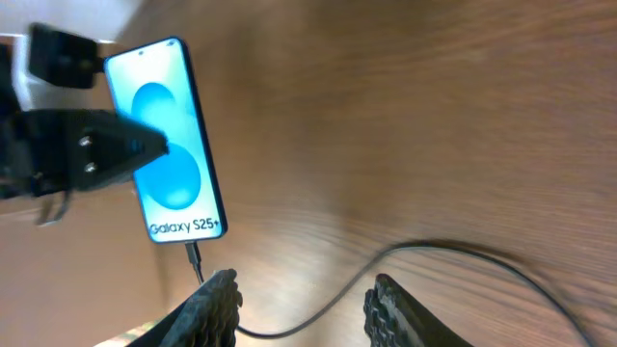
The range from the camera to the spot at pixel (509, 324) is 8.6 inches.
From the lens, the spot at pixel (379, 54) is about 10.2 inches away.
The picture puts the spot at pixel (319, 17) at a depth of 11.8 inches.
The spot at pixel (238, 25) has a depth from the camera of 16.0 inches.
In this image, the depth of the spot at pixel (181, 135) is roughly 9.6 inches.
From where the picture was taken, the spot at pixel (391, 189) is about 10.7 inches away.
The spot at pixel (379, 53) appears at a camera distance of 10.2 inches.
